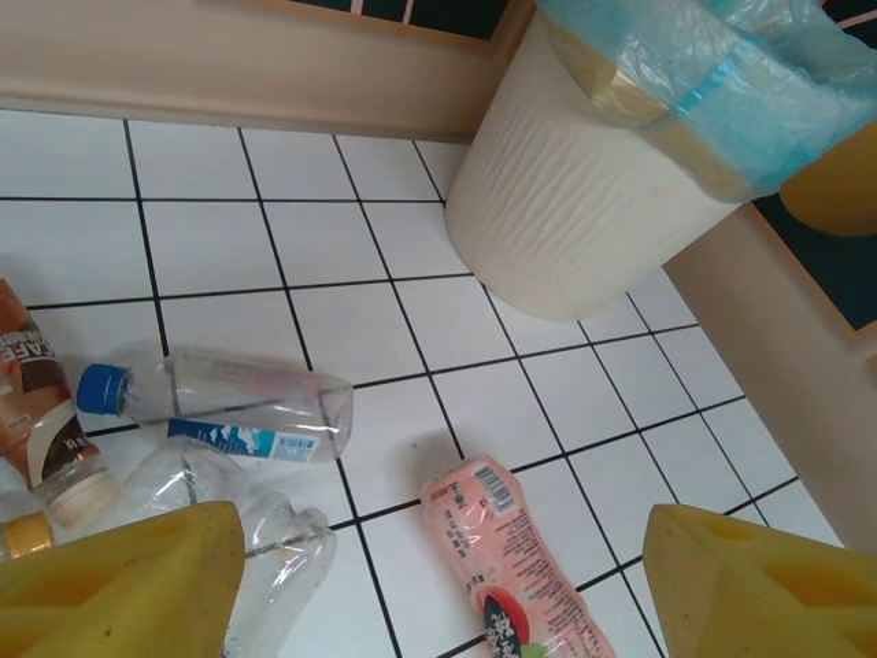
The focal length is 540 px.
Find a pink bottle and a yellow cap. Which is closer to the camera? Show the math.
Pink bottle: at (476, 514), depth: about 35.0 cm
Yellow cap: at (29, 533), depth: about 26.6 cm
Depths: 26.6 < 35.0
Answer: yellow cap
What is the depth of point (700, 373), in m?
0.620
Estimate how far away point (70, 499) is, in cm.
29.2
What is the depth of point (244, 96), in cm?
55.3
